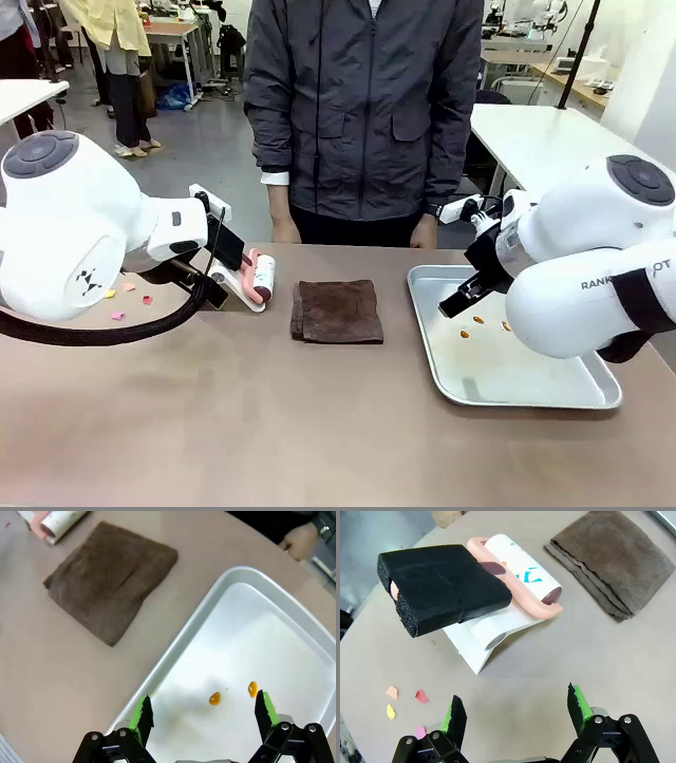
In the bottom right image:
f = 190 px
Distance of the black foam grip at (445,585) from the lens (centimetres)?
Along the camera's viewing axis, the black foam grip at (445,585) is 11.8 centimetres out.
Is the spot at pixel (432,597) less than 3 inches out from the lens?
no
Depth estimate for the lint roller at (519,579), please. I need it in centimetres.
In camera coordinates, the lint roller at (519,579) has a depth of 18.3 centimetres.
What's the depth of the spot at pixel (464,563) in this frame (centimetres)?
The z-distance from the camera to the spot at pixel (464,563) is 14.3 centimetres.
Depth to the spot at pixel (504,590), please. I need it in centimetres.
The spot at pixel (504,590) sits 14.7 centimetres from the camera.
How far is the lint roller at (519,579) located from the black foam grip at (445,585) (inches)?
The distance of the lint roller at (519,579) from the black foam grip at (445,585) is about 3.5 inches.
